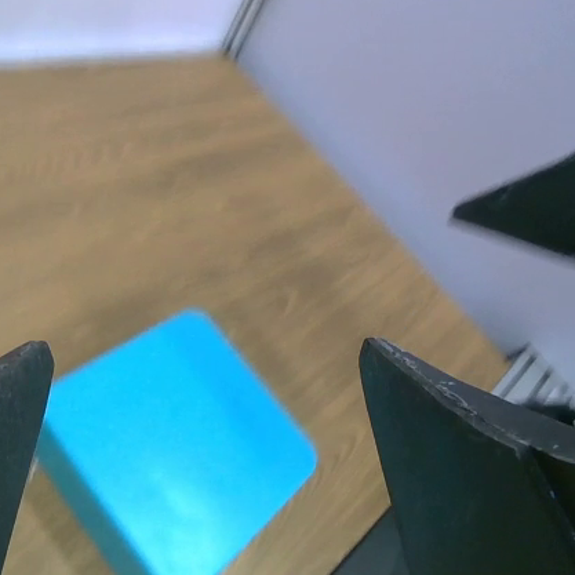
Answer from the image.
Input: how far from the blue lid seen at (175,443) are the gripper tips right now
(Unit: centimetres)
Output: Approx. 29.1 centimetres
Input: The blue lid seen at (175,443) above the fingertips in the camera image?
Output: No
